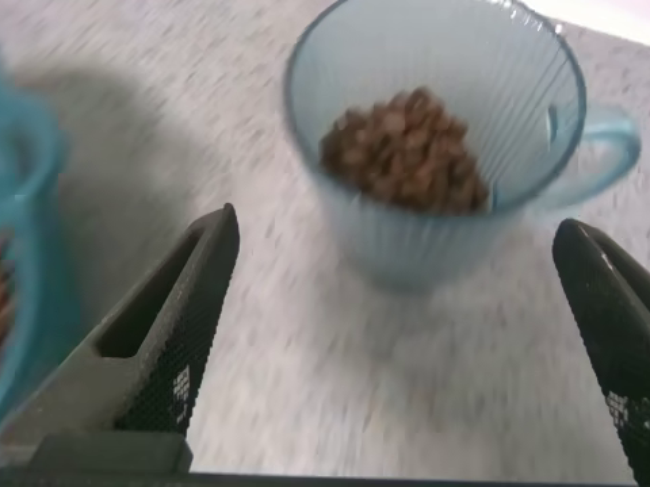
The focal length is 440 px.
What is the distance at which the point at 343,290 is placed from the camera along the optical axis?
21.4cm

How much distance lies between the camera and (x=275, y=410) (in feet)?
0.646

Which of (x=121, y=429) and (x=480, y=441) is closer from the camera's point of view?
(x=121, y=429)

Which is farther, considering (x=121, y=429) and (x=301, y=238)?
(x=301, y=238)

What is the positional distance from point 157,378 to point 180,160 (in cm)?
19.1

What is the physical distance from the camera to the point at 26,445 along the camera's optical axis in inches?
2.56

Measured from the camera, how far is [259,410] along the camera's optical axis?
197mm

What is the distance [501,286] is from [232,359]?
13.3 cm

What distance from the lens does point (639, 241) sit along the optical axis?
20.9 centimetres

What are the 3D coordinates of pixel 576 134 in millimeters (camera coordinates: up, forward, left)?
(30, 114, -68)

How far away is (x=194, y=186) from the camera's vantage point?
0.243 meters

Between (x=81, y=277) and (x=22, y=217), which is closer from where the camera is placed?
(x=22, y=217)

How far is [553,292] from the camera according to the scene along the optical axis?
20.4cm

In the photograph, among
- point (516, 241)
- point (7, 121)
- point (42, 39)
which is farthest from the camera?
point (42, 39)

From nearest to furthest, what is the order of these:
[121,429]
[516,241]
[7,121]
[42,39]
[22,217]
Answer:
1. [121,429]
2. [22,217]
3. [7,121]
4. [516,241]
5. [42,39]

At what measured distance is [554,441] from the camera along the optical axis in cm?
18.1

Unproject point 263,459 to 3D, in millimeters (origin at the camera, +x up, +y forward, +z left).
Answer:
(-93, 190, 26)

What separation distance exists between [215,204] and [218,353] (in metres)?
0.078

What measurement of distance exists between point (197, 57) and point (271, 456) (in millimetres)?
230

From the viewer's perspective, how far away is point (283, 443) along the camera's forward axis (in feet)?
0.628

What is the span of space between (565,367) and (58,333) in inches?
8.18

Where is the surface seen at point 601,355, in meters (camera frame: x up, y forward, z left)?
(-0.025, 0.095, -0.063)

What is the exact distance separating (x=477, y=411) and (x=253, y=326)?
0.109m
